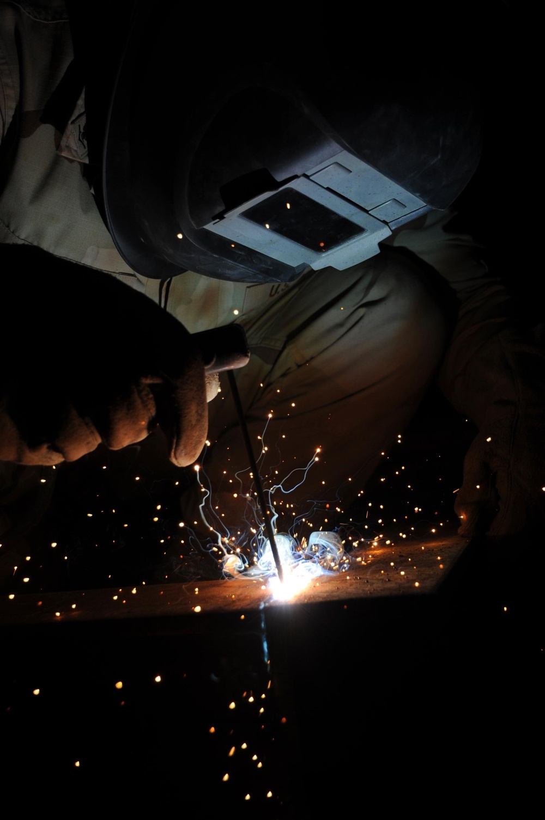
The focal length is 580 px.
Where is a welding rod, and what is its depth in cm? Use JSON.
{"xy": [255, 473], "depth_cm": 52.7}
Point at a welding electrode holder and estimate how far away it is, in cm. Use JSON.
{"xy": [222, 348], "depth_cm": 41.2}
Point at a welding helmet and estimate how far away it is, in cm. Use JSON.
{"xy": [276, 145], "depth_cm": 45.5}
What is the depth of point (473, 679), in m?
0.354
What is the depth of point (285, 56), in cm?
42.9
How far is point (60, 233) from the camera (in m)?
0.628
